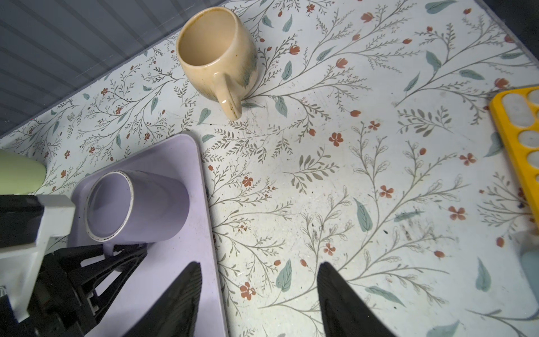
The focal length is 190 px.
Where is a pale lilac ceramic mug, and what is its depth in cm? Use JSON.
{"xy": [139, 204], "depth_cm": 21.0}
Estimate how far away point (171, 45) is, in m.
0.381
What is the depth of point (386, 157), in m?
0.218
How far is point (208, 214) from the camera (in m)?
0.258
